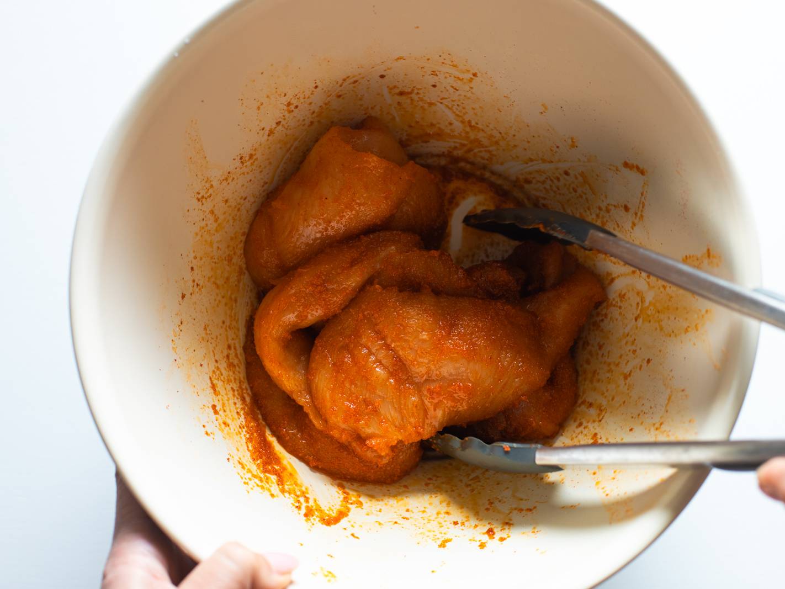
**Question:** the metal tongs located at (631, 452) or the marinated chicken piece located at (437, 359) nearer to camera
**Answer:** The metal tongs

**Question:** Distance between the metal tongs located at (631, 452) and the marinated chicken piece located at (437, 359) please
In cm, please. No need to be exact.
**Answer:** Around 11 centimeters

